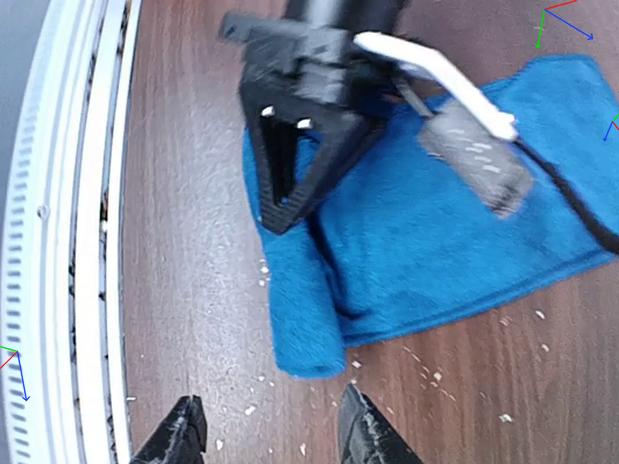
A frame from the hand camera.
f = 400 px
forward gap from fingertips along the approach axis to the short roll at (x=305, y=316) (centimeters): 8.8
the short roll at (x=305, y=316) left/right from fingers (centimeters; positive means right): +1.7
